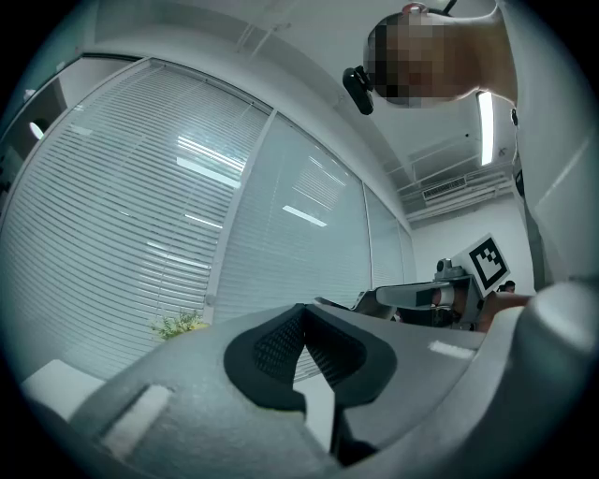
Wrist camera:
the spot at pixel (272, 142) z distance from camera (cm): 78
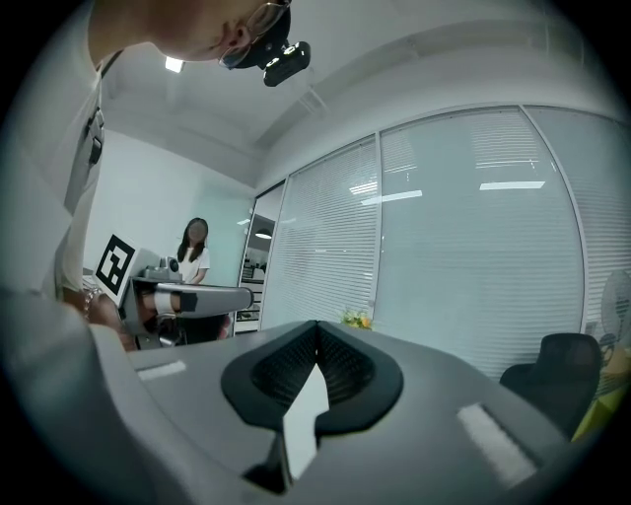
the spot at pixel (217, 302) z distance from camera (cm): 12
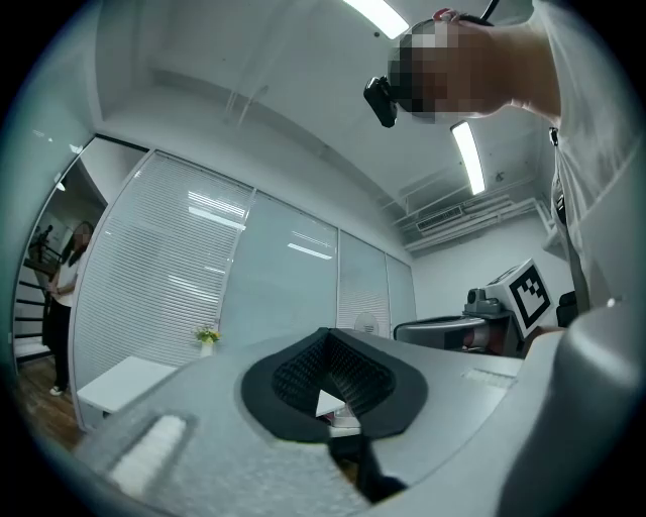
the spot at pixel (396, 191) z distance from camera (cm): 252
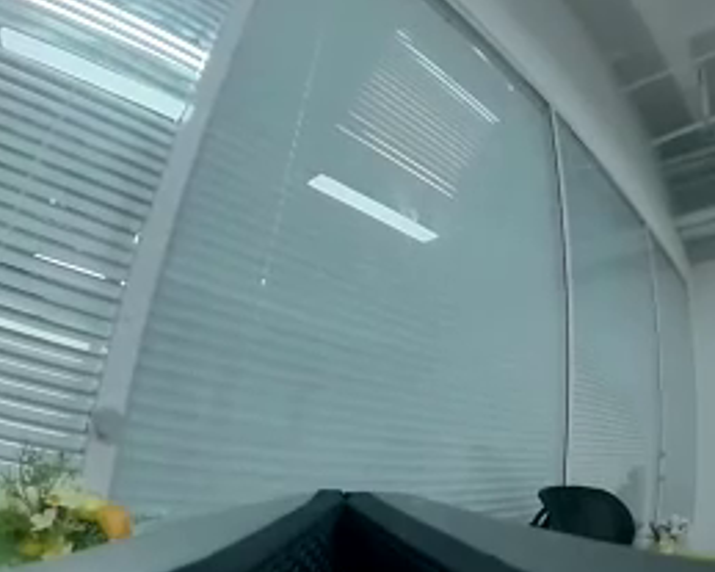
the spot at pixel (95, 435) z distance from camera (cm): 40
